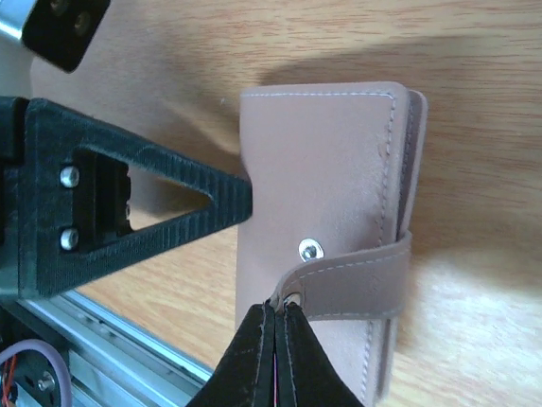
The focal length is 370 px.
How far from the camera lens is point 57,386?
0.939ft

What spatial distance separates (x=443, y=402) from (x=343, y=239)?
0.079m

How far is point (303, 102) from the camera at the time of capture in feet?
0.386

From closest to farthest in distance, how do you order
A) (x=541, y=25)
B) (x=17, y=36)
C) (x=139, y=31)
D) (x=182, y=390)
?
(x=541, y=25)
(x=17, y=36)
(x=139, y=31)
(x=182, y=390)

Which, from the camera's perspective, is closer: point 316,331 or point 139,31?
point 316,331

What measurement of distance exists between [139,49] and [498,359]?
0.208 m

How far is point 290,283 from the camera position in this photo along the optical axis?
93mm

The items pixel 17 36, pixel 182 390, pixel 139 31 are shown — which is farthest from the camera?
pixel 182 390

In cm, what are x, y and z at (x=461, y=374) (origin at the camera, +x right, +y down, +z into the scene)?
(6.8, 6.1, 13.2)

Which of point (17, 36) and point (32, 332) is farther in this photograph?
point (32, 332)

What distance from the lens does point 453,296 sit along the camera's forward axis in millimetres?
129

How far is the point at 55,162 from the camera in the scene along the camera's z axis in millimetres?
116

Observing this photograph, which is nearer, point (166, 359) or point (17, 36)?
point (17, 36)

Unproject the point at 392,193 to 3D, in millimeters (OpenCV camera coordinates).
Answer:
(33, -3, 101)

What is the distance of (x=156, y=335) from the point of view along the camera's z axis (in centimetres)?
22.6

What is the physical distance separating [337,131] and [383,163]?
18 millimetres

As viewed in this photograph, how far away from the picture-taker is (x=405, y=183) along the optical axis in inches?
4.24

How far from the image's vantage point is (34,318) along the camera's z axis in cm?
30.8

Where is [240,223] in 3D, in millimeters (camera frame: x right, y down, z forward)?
(-12, 8, 148)

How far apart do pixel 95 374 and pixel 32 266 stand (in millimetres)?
194

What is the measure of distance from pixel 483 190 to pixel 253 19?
0.109 metres

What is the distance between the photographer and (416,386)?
142 millimetres

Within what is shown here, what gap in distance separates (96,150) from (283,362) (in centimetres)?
9.3
